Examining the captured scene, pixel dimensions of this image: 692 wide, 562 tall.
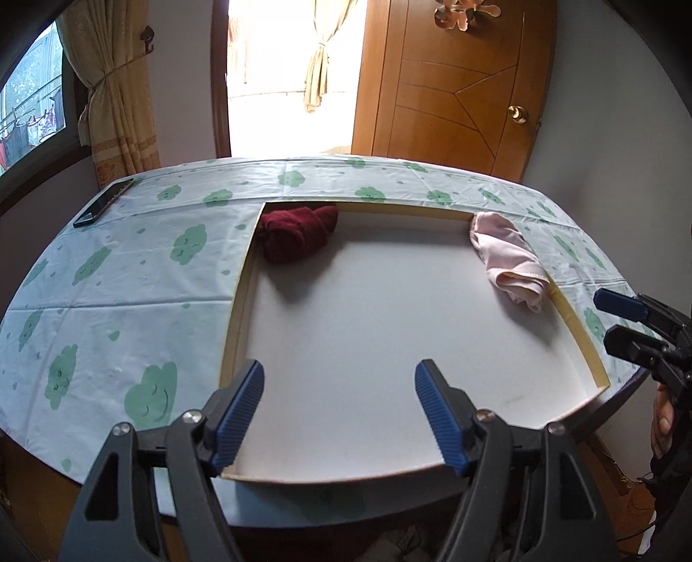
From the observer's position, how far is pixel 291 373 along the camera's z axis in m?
0.164

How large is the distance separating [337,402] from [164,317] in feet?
0.496

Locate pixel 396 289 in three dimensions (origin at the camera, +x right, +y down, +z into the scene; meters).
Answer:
(0.050, -0.005, 0.225)

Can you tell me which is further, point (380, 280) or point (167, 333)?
point (380, 280)

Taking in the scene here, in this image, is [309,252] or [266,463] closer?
[266,463]

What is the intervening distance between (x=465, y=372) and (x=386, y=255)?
5.36 inches

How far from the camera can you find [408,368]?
0.173m

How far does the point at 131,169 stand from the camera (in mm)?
607

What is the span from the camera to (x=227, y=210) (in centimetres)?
30.0

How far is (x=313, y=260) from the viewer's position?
244 mm

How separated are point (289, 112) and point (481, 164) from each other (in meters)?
2.144

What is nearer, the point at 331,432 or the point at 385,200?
the point at 331,432

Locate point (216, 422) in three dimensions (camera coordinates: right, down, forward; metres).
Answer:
(-0.038, 0.040, 0.070)

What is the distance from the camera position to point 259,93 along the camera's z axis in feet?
6.108

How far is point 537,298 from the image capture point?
0.196 m

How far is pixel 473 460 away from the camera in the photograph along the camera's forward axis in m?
0.059

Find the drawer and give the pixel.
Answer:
(580,329)

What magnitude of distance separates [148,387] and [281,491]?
4.42 inches
